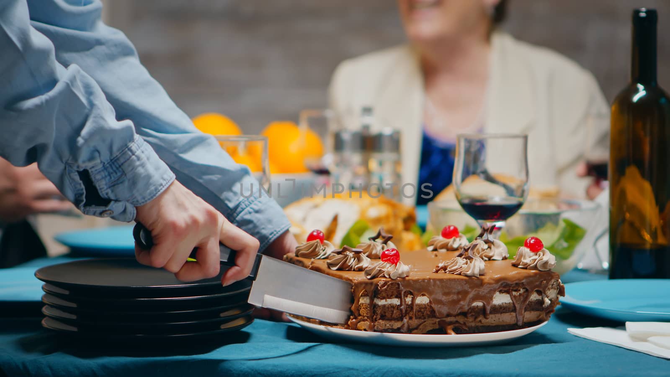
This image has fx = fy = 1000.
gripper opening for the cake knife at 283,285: 0.046 meters
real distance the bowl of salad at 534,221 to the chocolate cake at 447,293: 0.345 meters
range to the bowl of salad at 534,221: 1.251 meters
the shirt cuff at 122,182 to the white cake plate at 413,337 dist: 0.295 meters
